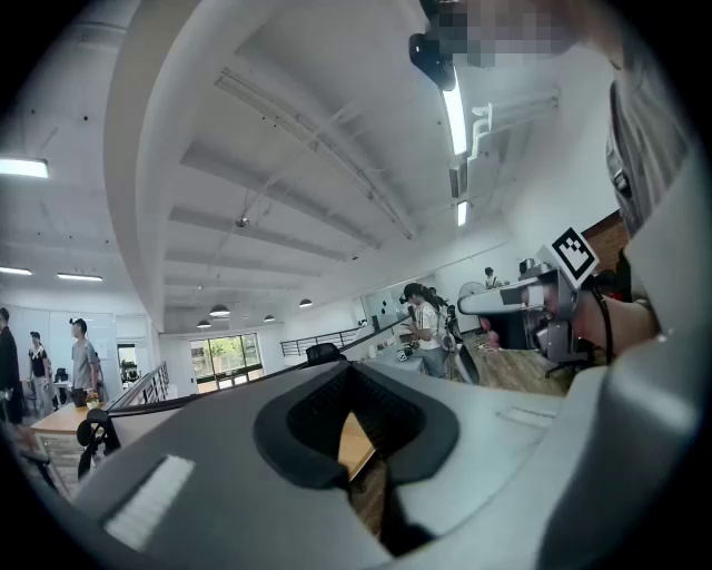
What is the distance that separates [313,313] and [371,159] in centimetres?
632.9

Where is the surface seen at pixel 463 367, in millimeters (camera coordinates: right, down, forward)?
(1030, 801, 1299)

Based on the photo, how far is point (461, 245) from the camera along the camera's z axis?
482.6cm

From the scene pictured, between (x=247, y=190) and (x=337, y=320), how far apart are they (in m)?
5.56

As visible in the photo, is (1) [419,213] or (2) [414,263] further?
(2) [414,263]

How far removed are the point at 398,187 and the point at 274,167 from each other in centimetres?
237.4

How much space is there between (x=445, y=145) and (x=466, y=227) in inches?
135.57

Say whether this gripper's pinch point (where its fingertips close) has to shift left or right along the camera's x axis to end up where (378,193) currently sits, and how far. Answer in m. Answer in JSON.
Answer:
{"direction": "right", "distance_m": 0.478}

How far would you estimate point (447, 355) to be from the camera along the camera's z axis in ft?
4.76

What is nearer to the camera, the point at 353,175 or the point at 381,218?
the point at 353,175

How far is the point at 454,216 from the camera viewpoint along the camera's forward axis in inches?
185.66

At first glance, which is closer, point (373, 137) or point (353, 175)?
point (373, 137)

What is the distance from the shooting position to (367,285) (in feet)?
20.89

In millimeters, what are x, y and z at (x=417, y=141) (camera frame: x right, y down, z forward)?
(1014, -2186, 2072)

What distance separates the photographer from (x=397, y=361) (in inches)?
66.70

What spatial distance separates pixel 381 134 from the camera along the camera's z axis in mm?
1893

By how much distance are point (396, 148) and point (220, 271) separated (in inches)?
217.79

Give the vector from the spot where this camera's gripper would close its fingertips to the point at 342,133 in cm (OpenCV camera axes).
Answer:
(-13.8, -190.8, 157.2)

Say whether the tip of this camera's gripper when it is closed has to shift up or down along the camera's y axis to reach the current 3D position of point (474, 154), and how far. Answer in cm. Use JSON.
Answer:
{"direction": "up", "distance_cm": 174.1}

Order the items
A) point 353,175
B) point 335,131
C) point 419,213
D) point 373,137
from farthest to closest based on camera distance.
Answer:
point 419,213 → point 353,175 → point 373,137 → point 335,131

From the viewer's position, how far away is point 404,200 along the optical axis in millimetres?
3629

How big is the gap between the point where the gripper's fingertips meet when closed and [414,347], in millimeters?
1931

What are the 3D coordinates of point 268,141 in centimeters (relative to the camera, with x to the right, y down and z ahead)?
(-111.9, -187.3, 171.6)

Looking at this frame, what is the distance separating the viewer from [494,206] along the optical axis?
4026 mm

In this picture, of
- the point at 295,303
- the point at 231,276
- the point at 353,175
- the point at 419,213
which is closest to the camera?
the point at 353,175

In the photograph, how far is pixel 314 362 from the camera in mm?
1331

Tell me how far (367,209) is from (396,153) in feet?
5.48
